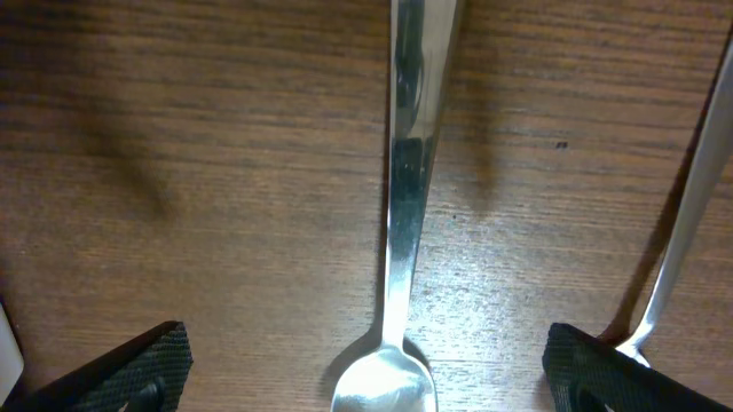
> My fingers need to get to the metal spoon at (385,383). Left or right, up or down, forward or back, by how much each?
right 8mm, down 47mm, forward 26mm
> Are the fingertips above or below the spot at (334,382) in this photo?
above
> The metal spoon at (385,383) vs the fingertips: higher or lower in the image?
lower
